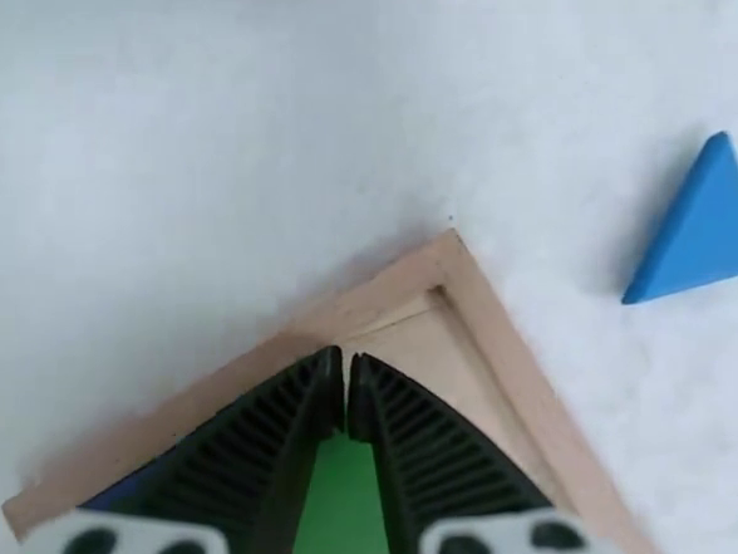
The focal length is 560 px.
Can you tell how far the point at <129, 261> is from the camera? 0.14 meters
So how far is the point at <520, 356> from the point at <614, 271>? 0.03 meters
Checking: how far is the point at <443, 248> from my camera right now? 0.13 meters
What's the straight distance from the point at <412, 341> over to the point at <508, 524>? 0.06 meters
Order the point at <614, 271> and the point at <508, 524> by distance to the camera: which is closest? the point at <508, 524>
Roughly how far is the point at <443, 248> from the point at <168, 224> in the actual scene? 0.07 meters
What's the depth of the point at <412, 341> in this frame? 0.14 meters
